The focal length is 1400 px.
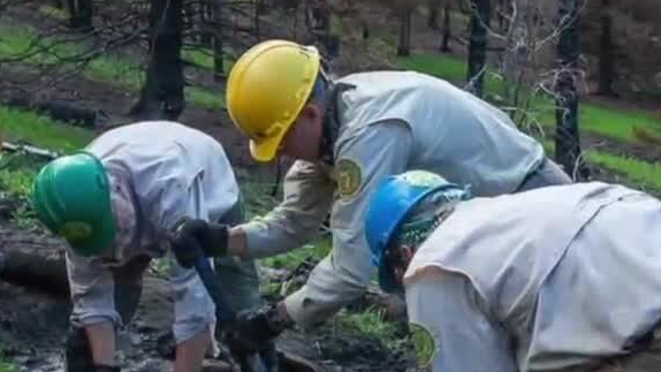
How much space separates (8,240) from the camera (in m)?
7.42

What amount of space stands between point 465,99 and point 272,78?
0.70 meters

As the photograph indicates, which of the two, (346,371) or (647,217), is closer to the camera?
(647,217)

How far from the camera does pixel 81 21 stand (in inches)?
652

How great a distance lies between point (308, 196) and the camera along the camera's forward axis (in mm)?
4746

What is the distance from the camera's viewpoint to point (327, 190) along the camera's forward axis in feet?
15.6

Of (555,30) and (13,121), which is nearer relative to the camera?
(555,30)

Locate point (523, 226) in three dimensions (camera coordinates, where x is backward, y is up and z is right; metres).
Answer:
(-3.26, -0.09, 0.45)

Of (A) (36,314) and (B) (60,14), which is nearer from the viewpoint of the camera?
(A) (36,314)

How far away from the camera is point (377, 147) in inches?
167

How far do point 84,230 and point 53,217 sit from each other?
0.39ft

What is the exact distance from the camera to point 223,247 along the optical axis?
4.63 meters

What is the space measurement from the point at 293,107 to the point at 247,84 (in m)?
0.16

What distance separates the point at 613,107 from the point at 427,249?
3500 centimetres

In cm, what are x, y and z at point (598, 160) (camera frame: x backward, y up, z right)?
(-2371, 43, 454)

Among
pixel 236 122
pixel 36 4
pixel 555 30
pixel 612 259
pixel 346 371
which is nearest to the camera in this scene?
pixel 612 259

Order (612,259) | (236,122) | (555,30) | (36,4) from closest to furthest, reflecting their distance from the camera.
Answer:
(612,259) < (236,122) < (555,30) < (36,4)

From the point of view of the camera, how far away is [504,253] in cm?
322

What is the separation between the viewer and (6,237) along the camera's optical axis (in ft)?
24.6

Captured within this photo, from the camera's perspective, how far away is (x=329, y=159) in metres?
4.44

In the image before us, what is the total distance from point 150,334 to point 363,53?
45.5 ft

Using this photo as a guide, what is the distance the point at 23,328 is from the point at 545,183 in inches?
120

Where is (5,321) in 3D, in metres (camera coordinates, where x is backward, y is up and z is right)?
(-6.65, -0.65, -1.55)
